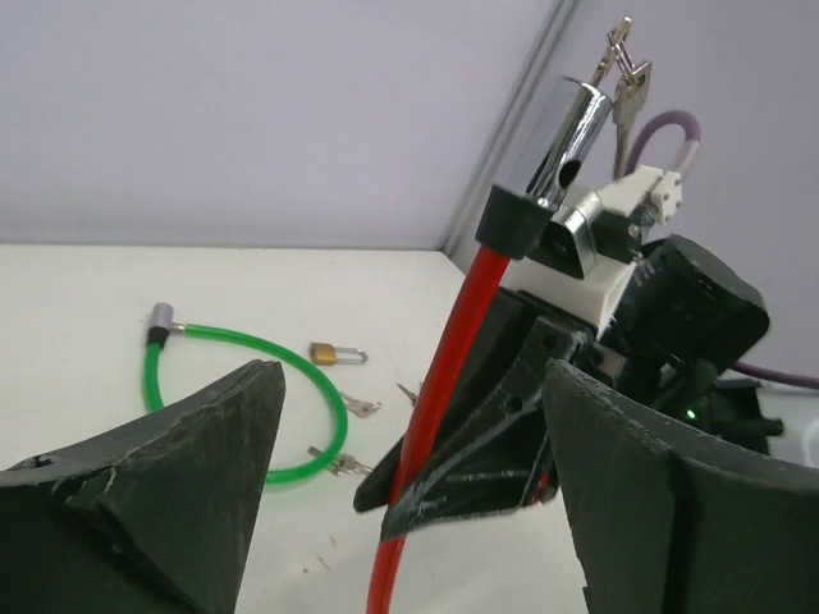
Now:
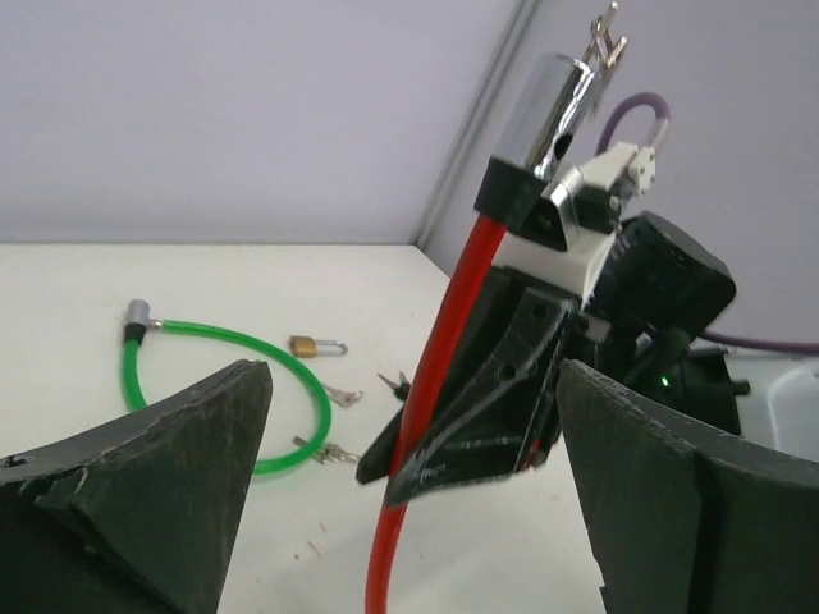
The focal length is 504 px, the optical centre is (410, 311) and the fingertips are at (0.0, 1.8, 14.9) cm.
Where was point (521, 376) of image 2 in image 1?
[528, 408]
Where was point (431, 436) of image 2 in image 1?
[431, 468]
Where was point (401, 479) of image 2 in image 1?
[397, 511]
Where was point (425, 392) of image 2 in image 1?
[425, 422]
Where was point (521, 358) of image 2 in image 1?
[529, 391]
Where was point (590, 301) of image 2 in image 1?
[606, 332]
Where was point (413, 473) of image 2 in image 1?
[411, 506]
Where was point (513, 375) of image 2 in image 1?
[520, 408]
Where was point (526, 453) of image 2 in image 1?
[534, 487]
